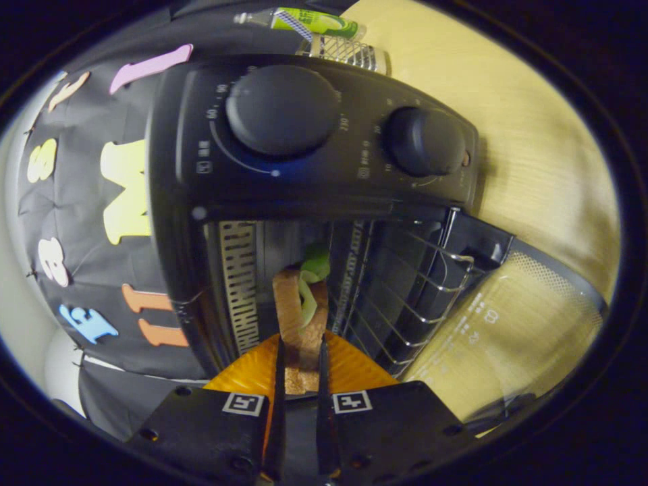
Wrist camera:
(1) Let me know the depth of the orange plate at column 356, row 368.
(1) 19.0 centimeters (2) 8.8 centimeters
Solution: (2)
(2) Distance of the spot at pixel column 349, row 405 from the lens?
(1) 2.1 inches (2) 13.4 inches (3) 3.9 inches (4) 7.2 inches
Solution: (1)
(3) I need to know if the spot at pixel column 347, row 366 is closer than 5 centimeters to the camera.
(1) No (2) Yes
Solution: (1)
